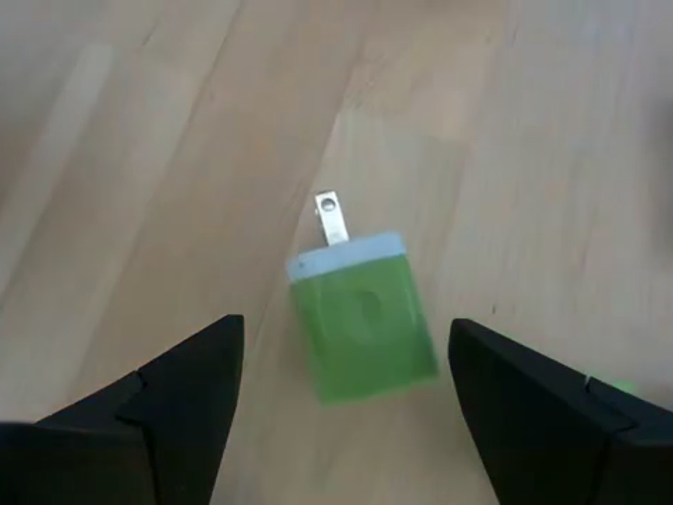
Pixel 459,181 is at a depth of 155mm.
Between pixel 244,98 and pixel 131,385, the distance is 114mm.
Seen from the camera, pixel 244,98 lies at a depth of 155mm.
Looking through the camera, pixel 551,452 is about 70mm away.
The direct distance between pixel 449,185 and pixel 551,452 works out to 99mm.
